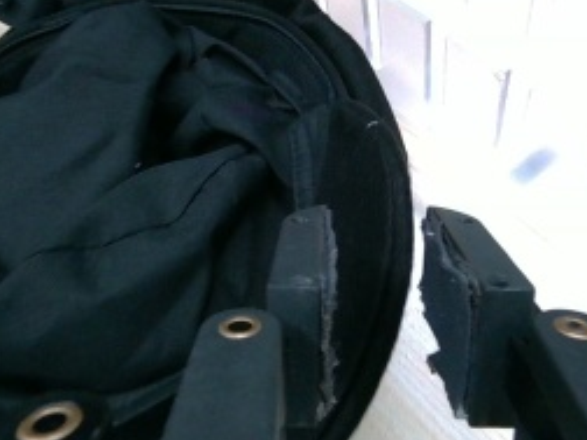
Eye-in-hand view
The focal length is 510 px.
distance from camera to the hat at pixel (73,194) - 7.0 inches
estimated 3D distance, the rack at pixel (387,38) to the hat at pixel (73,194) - 5.4 inches
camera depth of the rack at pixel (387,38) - 8.3 inches
